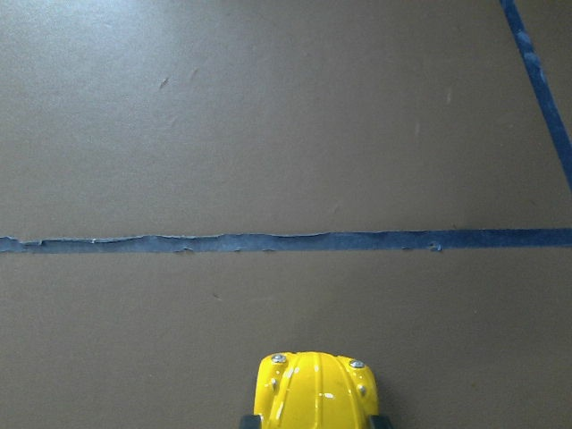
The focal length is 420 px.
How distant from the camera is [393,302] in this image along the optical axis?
198mm

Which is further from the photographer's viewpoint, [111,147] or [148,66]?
[148,66]

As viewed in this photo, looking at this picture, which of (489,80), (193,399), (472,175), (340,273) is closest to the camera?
(193,399)

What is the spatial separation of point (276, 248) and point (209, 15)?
0.18m

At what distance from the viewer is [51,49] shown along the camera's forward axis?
0.27 metres

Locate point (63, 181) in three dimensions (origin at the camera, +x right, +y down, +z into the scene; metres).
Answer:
(-0.122, -0.019, 0.227)

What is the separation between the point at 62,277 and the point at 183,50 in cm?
16.0

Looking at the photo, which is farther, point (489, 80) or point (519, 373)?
point (489, 80)

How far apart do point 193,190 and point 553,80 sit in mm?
232

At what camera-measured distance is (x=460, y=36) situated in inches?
10.90

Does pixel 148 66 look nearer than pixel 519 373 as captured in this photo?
No

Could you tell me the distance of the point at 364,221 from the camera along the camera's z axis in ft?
0.71

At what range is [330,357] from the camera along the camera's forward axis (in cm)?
16.1

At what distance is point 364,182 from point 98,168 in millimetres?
147

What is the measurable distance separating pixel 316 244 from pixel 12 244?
0.15 meters

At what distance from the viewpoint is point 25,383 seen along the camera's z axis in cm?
18.2

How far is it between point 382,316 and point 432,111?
0.425 feet

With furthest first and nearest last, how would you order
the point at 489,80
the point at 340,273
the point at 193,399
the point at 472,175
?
the point at 489,80 > the point at 472,175 > the point at 340,273 > the point at 193,399

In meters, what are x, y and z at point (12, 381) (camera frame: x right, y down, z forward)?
(-0.121, 0.072, 0.182)

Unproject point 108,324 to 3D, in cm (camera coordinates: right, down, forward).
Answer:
(-8.3, 5.0, 19.3)

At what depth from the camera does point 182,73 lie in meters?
0.26

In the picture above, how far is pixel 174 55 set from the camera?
0.27 metres

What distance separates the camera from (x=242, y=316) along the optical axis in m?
0.20
